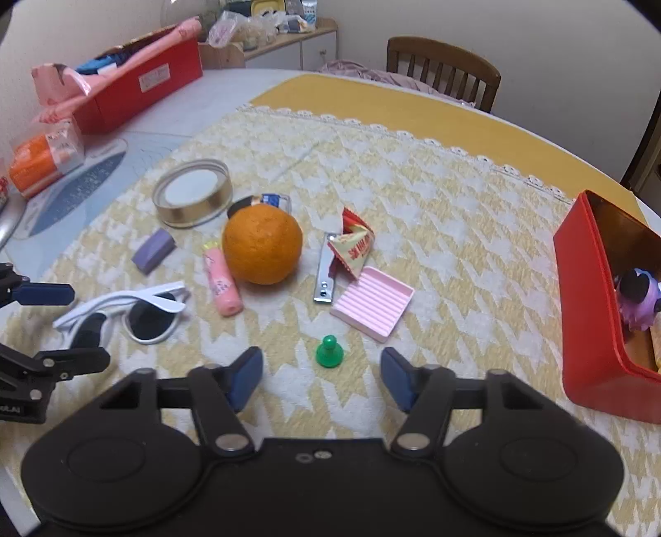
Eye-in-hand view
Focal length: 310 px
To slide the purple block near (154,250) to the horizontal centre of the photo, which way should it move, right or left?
right
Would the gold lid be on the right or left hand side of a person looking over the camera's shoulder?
left
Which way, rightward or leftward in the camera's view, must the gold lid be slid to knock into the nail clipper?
rightward
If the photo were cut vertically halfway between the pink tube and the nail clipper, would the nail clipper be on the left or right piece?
right
